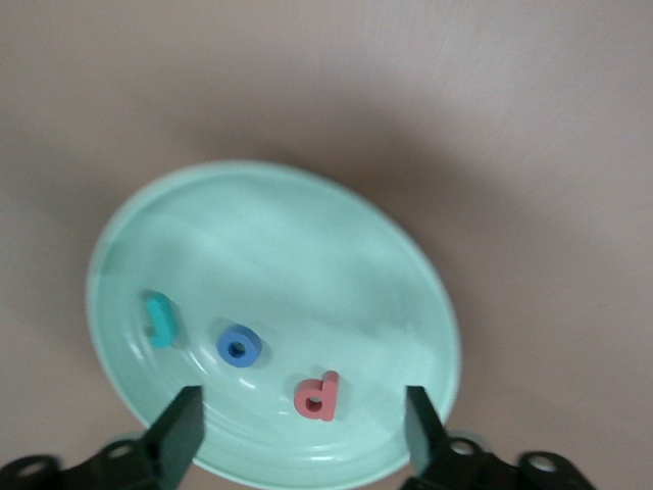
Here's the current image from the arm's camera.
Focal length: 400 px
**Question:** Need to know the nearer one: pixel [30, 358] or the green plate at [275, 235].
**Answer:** green plate at [275, 235]

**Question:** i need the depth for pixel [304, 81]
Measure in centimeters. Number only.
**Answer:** 17.8

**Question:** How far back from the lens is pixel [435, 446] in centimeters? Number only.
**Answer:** 11.3

